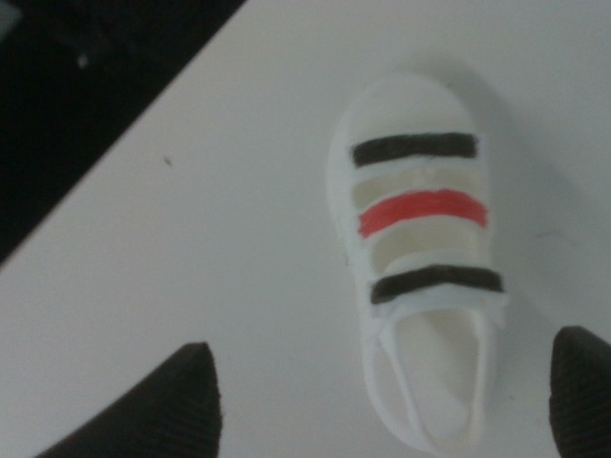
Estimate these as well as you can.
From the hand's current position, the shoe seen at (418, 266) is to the right.
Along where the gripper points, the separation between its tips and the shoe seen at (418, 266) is 6.7 centimeters.
